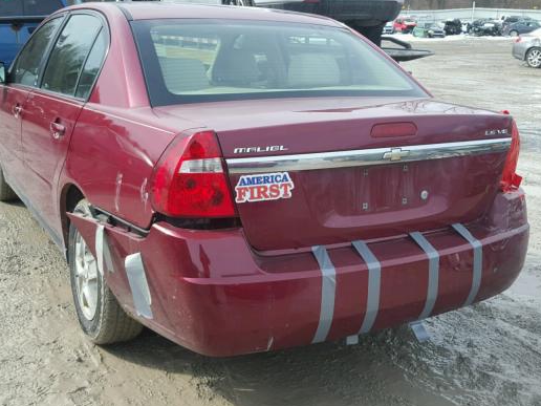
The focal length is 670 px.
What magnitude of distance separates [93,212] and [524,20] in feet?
194

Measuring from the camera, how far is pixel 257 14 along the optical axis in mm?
3763

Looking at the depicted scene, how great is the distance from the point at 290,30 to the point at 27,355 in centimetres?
214

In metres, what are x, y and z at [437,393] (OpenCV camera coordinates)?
(0.72, 0.83, 2.92)

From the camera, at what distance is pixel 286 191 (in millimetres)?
2447

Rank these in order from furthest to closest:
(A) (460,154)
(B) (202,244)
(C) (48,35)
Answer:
(C) (48,35), (A) (460,154), (B) (202,244)

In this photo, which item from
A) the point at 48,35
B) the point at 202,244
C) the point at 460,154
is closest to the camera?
the point at 202,244

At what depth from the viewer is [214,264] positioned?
235 centimetres

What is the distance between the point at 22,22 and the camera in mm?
8448

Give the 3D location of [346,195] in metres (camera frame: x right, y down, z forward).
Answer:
(0.29, -0.03, 2.58)

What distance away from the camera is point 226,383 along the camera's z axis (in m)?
3.02

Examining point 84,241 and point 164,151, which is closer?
point 164,151

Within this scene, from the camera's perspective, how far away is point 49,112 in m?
3.62

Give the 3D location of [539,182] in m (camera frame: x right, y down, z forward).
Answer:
(2.63, -0.21, 6.57)

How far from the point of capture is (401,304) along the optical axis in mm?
2633

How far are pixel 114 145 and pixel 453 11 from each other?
77.6 m

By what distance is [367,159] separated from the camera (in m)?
2.56

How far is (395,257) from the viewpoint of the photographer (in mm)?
2607

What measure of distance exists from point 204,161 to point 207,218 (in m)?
0.21

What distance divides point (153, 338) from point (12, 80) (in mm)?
2406

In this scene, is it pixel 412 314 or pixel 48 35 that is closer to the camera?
pixel 412 314

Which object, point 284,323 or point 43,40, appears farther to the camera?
point 43,40

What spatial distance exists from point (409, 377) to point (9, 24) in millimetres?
7325
